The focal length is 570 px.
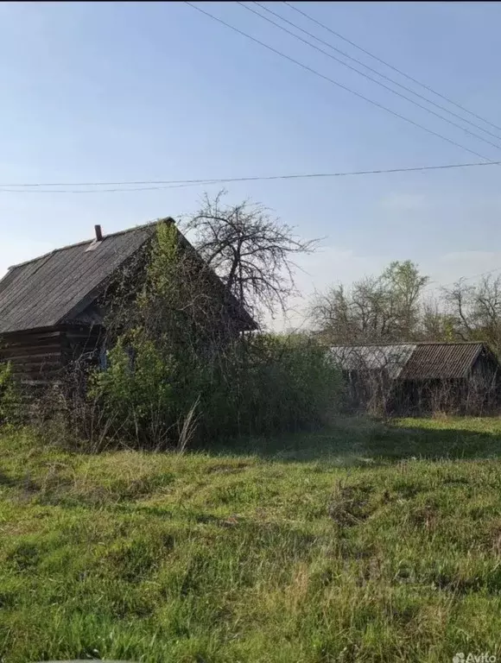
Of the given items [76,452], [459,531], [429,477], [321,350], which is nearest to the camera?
[459,531]

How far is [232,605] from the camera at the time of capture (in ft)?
14.0

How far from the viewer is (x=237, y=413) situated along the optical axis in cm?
1244

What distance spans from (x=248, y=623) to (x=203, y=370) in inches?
318

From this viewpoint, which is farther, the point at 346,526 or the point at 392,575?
the point at 346,526

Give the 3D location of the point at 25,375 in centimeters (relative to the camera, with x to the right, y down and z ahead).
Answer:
(-570, 111, 1456)

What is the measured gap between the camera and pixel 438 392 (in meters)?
24.1

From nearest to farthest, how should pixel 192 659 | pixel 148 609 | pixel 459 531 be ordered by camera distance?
pixel 192 659
pixel 148 609
pixel 459 531

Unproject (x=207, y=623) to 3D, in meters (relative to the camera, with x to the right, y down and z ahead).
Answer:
(-0.30, 2.03, 4.00)

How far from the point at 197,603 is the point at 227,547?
947 mm

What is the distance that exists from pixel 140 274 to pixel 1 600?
30.3 feet

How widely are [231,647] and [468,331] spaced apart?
36.8m

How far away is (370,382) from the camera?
2223 centimetres

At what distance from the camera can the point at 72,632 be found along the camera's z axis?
12.4 ft

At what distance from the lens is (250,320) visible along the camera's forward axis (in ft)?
42.6

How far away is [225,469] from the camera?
902 centimetres

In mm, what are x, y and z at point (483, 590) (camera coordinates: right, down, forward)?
(1754, 1956, 4328)

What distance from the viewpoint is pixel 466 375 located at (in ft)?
84.8

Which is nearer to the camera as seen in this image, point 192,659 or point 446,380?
point 192,659

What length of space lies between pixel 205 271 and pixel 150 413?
3.29m

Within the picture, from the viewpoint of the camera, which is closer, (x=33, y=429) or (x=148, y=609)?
(x=148, y=609)

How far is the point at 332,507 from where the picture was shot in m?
6.25

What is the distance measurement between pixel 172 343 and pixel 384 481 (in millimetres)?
6135
